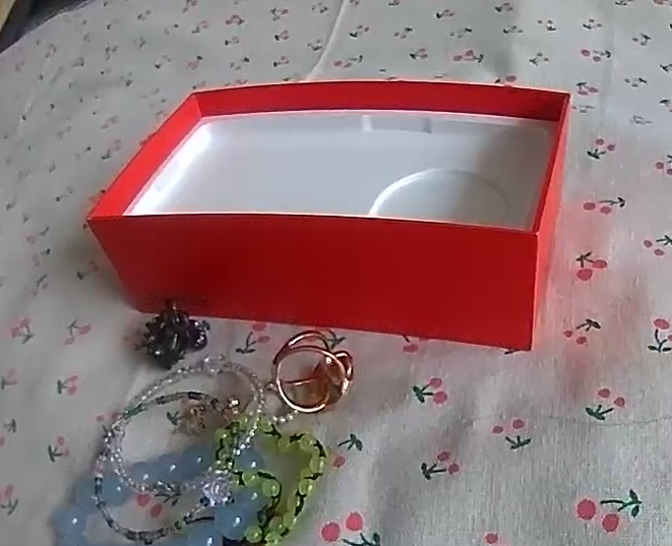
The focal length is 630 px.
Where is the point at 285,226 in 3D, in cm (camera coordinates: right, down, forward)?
(-1.7, -1.6, 21.1)

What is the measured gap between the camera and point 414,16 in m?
0.412

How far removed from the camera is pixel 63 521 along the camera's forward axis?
206 millimetres

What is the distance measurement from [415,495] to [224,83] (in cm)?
33.7

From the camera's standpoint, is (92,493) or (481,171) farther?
(481,171)

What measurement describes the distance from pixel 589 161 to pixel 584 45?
0.127 m

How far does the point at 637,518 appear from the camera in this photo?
15.3 centimetres

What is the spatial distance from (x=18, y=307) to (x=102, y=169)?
4.42 inches

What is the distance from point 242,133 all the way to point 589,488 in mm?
216

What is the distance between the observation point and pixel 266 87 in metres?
0.283

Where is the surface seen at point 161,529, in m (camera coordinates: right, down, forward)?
(-0.063, 0.080, 0.196)

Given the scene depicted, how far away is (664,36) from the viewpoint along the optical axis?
14.07 inches

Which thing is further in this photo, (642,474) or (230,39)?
(230,39)

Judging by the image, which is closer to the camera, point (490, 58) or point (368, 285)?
point (368, 285)

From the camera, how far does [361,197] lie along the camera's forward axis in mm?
242

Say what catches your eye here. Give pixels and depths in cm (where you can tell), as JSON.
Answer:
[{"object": "gold ring", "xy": [313, 371]}, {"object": "open red box", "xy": [321, 273], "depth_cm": 22.1}, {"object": "blue bead bracelet", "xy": [139, 545]}, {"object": "green bead bracelet", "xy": [293, 471]}]

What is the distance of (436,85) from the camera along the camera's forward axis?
0.830 ft

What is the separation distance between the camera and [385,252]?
0.204 m
